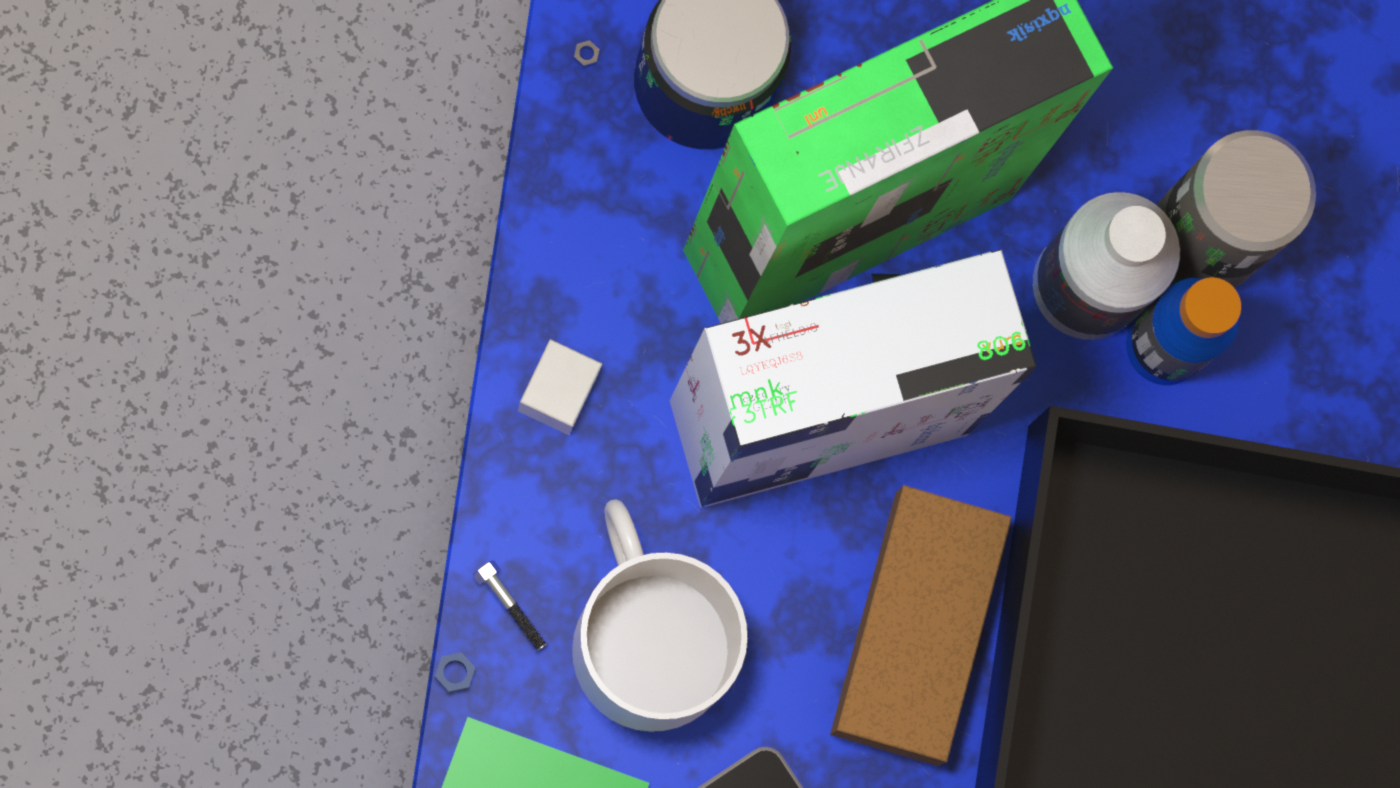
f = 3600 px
What distance separates the box @ [890, 153] from the camera?
Approximately 172cm.

depth from camera for the mug @ [657, 635]
It's about 196cm away.

How far off is the box @ [890, 153] from the bolt @ [508, 601]?
Just about 37cm.

